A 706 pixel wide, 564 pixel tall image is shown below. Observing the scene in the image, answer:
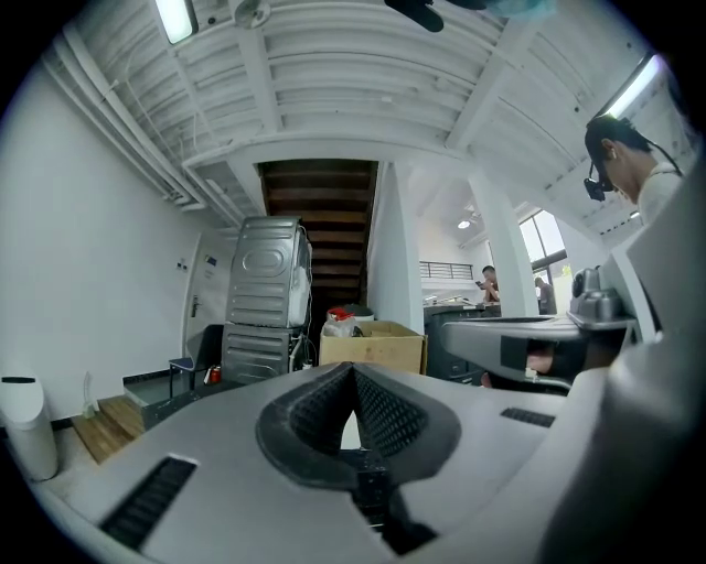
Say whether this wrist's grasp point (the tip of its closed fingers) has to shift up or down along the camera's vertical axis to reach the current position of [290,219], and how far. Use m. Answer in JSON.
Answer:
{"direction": "up", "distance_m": 0.539}

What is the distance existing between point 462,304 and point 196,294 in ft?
11.06

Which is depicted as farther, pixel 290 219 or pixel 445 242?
pixel 445 242

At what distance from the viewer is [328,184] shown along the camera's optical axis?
1710 mm

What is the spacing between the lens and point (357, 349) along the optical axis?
0.77m

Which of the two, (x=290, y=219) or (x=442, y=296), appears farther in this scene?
(x=442, y=296)

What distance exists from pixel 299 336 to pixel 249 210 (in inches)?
84.54

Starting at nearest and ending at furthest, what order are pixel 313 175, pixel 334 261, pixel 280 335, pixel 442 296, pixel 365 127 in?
pixel 280 335, pixel 365 127, pixel 313 175, pixel 334 261, pixel 442 296

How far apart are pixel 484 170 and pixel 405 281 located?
4.689 feet

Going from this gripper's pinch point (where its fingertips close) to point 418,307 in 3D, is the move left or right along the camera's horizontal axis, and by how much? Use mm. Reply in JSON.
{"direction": "right", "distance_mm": 441}

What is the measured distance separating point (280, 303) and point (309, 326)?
423mm

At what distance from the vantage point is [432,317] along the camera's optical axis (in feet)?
3.91

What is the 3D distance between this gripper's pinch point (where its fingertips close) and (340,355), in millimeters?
720

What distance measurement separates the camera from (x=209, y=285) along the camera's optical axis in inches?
91.55

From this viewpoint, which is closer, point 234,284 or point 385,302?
point 234,284

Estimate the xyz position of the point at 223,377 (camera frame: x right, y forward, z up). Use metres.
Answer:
(-0.903, 0.917, -0.672)

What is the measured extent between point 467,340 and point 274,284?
116.4 cm

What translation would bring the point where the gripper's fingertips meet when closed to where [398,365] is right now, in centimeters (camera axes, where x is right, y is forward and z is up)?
(22.9, 65.5, -35.9)

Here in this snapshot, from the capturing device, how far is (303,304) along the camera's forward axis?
124.9 centimetres

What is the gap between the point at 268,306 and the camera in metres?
1.05

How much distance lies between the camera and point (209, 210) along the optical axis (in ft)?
6.60

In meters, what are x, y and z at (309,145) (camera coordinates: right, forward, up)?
(-0.362, 1.193, 1.192)

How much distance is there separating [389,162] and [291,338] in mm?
1866

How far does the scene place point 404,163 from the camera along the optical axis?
136.2 cm

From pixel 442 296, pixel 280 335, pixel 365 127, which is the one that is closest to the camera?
pixel 280 335

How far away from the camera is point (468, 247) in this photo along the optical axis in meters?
5.45

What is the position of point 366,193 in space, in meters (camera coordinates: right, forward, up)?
(0.180, 1.784, 1.030)
